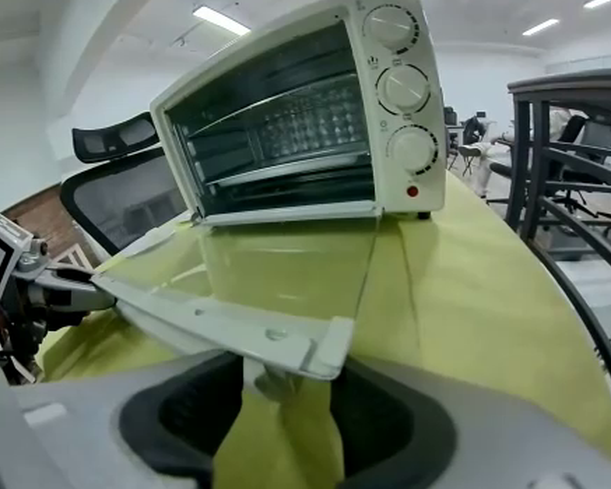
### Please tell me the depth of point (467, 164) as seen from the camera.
277.1 centimetres.

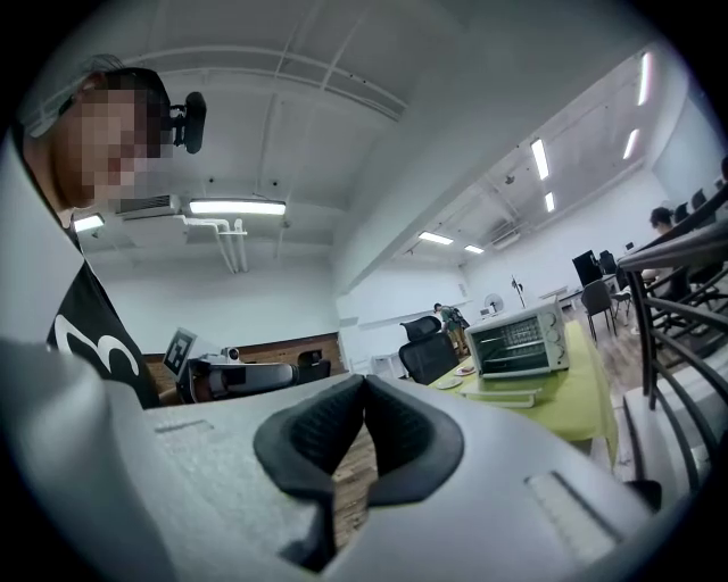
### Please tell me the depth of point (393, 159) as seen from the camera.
184.2 centimetres.

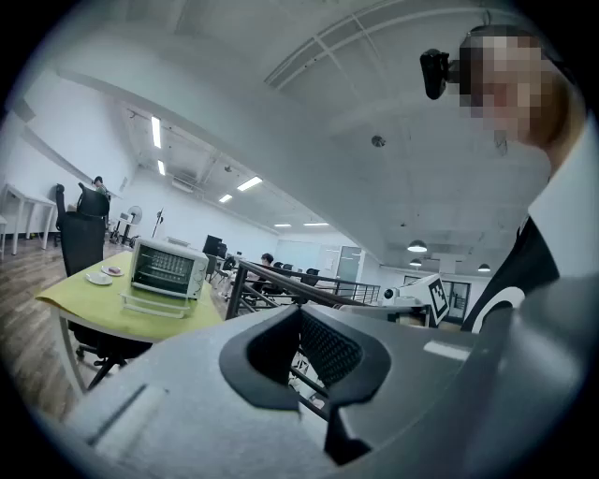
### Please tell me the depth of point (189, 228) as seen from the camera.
504.7 centimetres.

